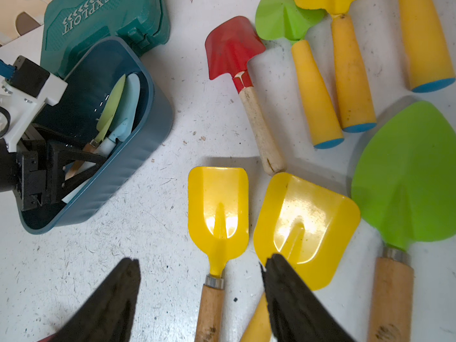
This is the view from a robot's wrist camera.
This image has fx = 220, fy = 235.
Q1. If a plan requires the wooden handle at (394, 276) to be right of the gripper in the camera view, is that requirement met?
A1. yes

Q2. Would cropping away the right half of the photo leave the bright green shovel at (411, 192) in it?
A2. no

Q3. A horizontal line sweeps down the photo from the top edge. Which of the bright green shovel or the wooden handle does it touch first?
A3. the bright green shovel

Q4. If the gripper is at the image centre, which way, right or left, must it move in the image to get away from the wooden handle?
A4. left

